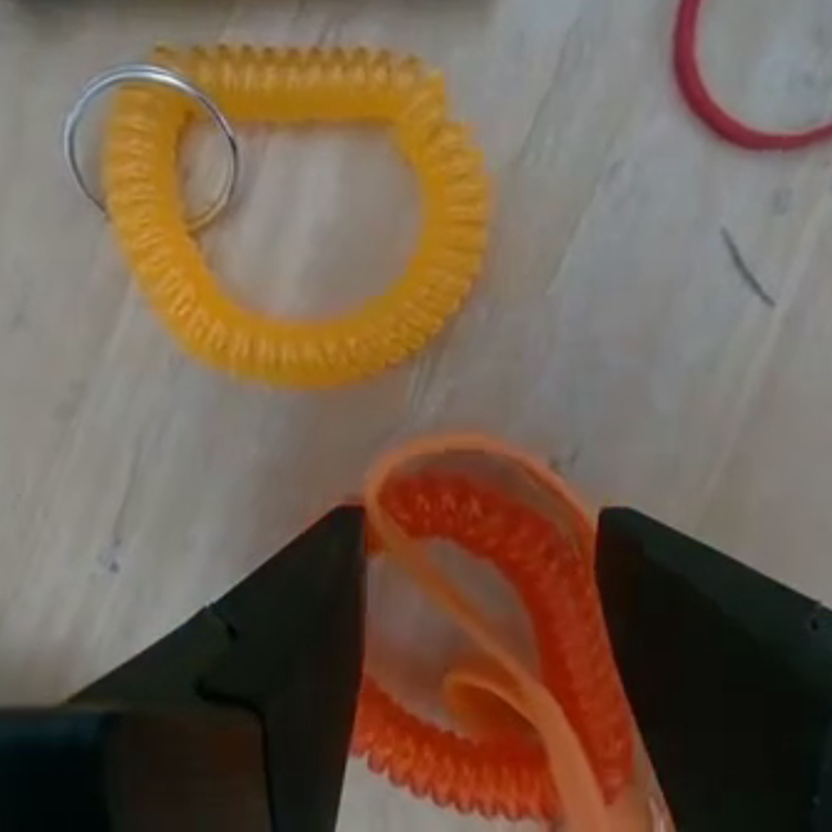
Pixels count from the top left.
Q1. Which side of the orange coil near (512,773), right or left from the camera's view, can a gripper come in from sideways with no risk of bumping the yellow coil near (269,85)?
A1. right

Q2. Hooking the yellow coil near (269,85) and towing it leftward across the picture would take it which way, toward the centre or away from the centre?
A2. away from the centre

